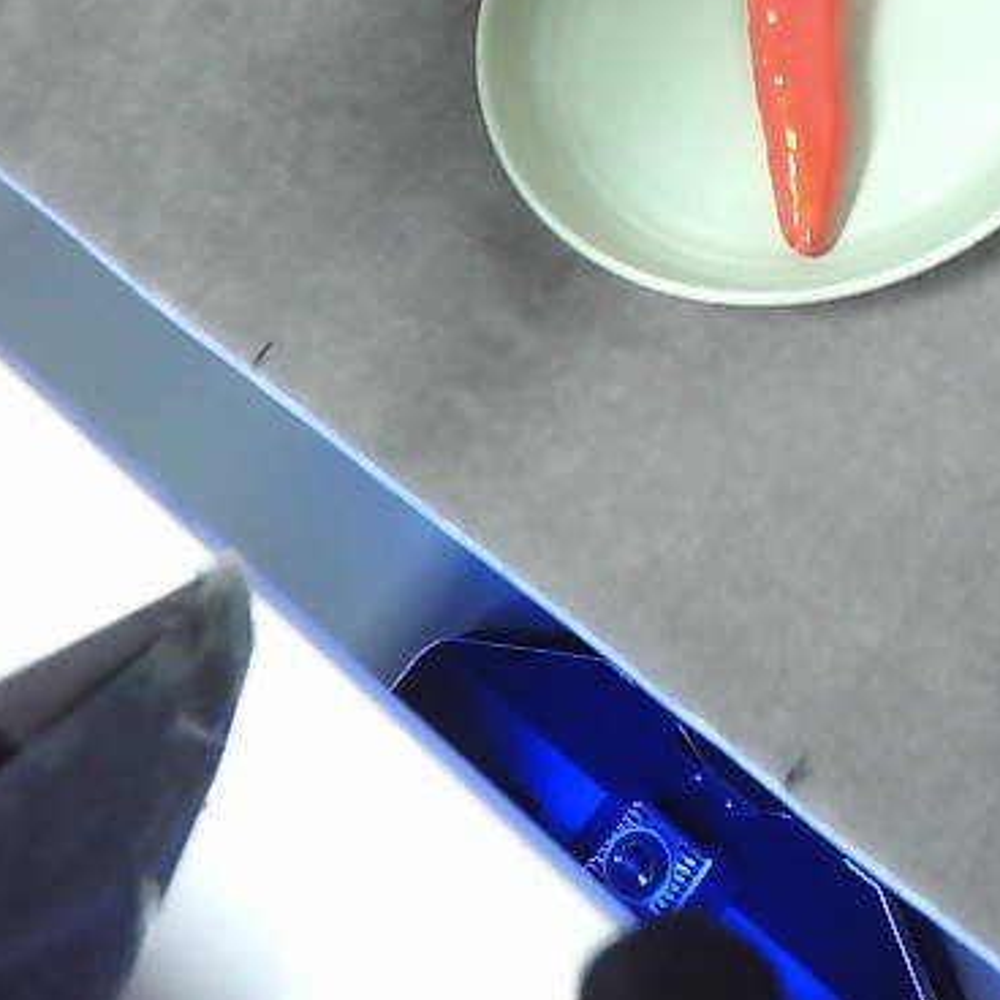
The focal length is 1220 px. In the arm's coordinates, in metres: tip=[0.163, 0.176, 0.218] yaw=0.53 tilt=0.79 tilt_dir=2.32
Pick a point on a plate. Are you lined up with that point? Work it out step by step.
Plate: pixel (993, 14)
Going straight down, the gripper lands at: (822, 756)
Error right in the picture ≈ 0.062 m
Error up in the picture ≈ 0.216 m
Picture right, in the arm's axes = (cos(yaw), sin(yaw)) = (cos(0.53), sin(0.53)) = (0.863, 0.506)
Picture up, in the arm's axes = (-sin(yaw), cos(yaw)) = (-0.506, 0.863)
Move = error right × picture right + error up × picture up = 0.062 × (0.863, 0.506) + 0.216 × (-0.506, 0.863) = (-0.056, 0.218) m
Goal = tip + move = (0.163, 0.176) + (-0.056, 0.218) = (0.107, 0.394) m
Length of the move = √((-0.056)² + 0.218²) = 0.225 m
Lined up (within 0.02 m)? 0.225 ≥ 0.02, so no
